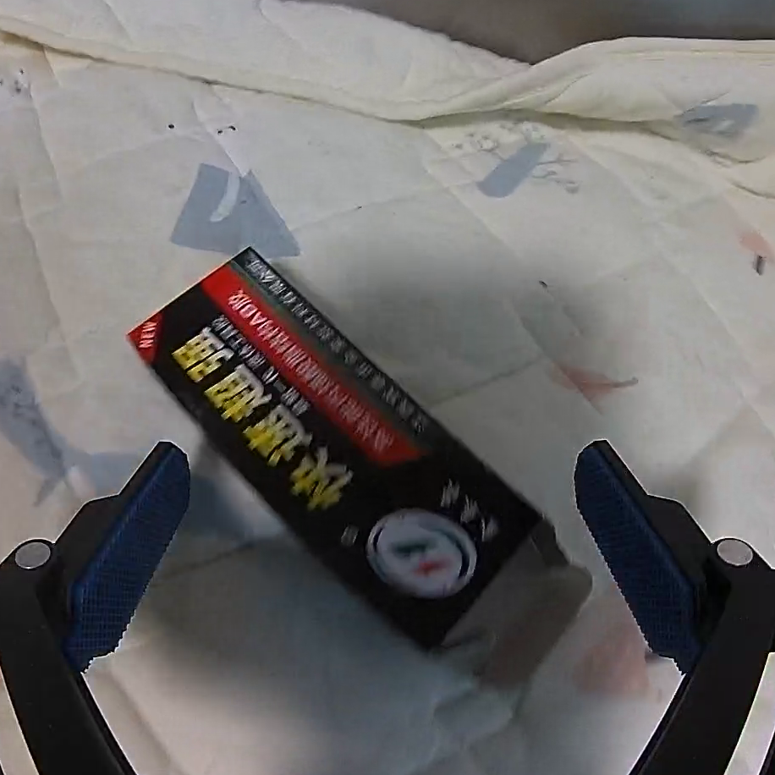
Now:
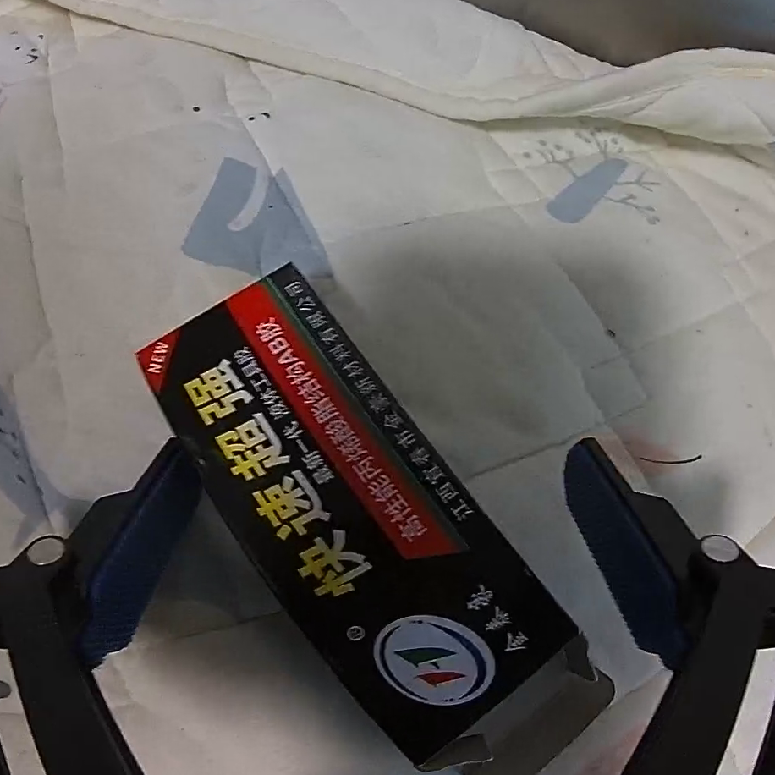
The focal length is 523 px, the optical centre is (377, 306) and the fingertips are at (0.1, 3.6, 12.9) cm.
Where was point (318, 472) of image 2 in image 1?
[297, 404]
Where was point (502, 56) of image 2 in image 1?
[431, 64]
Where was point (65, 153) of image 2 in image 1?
[57, 169]
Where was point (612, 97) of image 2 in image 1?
[527, 90]
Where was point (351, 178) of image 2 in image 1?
[311, 174]
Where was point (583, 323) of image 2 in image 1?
[517, 278]
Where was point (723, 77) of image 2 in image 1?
[627, 62]
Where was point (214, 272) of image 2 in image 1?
[202, 256]
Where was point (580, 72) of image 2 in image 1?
[499, 71]
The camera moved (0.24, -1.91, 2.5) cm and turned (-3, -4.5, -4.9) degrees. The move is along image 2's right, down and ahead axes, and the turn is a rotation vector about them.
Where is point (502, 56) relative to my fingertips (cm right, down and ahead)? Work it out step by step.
Same point in image 1: (431, 64)
Lens distortion: too large to triangulate
Depth ≈ 17.9 cm
Right of the camera ≈ 4.8 cm
Down from the camera ≈ -9.5 cm
Offset = (right, down, depth) - fingertips = (4.8, -9.5, 17.9) - (0.1, 3.6, 12.9) = (4.7, -13.1, 5.0) cm
Between the fingers? no
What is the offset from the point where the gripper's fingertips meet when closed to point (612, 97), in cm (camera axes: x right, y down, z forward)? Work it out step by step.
Same point in image 1: (527, 90)
Lens distortion: too large to triangulate
Depth ≈ 16.0 cm
Right of the camera ≈ 8.3 cm
Down from the camera ≈ -7.3 cm
Offset = (right, down, depth) - fingertips = (8.3, -7.3, 16.0) - (0.1, 3.6, 12.9) = (8.2, -10.9, 3.1) cm
Between the fingers? no
